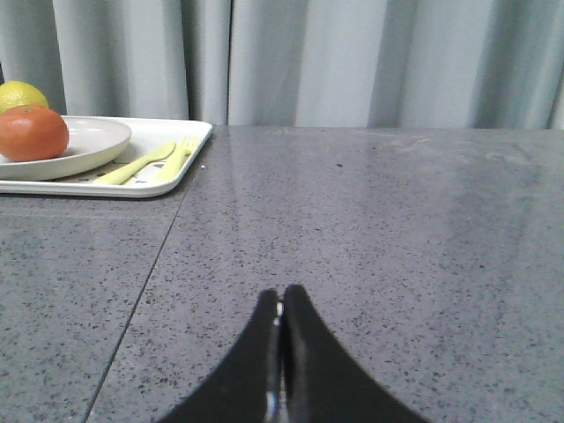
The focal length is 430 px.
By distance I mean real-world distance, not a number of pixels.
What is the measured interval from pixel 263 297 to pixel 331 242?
0.243m

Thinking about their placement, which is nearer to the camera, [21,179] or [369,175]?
[21,179]

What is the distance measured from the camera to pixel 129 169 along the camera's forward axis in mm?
463

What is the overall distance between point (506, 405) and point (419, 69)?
1.985 ft

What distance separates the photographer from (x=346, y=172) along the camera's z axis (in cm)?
50.3

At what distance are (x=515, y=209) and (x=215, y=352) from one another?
0.329m

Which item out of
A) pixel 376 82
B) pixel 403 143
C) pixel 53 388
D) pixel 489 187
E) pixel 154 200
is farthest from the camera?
pixel 376 82

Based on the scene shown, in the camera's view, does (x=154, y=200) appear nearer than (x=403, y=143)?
Yes

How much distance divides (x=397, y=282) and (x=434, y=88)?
511mm

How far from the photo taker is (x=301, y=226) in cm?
37.1

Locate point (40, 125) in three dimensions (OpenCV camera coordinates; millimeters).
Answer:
(-249, -79, 458)

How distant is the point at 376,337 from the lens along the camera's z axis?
0.809ft

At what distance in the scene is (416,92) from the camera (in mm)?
726

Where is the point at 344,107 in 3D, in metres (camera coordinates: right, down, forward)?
(0.106, -0.152, 0.708)

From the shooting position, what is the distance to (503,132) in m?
0.698

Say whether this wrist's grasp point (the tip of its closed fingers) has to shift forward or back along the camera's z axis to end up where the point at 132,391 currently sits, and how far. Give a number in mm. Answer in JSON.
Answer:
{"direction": "forward", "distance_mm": 90}

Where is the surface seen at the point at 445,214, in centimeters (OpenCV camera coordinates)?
(15.3, 1.2, 40.2)

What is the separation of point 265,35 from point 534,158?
0.413 m

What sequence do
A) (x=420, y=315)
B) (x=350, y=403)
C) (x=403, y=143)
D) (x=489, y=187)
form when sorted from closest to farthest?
(x=350, y=403) < (x=420, y=315) < (x=489, y=187) < (x=403, y=143)

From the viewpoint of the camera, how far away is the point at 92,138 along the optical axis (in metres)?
0.566

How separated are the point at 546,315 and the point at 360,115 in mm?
485

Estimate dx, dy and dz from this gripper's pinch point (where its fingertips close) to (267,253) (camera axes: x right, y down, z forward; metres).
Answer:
(-0.012, 0.008, 0.213)

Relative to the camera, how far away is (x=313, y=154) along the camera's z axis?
22.17 inches

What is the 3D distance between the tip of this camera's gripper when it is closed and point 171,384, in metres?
0.124

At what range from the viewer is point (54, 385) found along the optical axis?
0.684 ft

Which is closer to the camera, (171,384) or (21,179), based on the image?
(171,384)

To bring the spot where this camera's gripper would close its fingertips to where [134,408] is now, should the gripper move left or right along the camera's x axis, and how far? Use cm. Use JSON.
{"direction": "left", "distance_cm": 6.9}
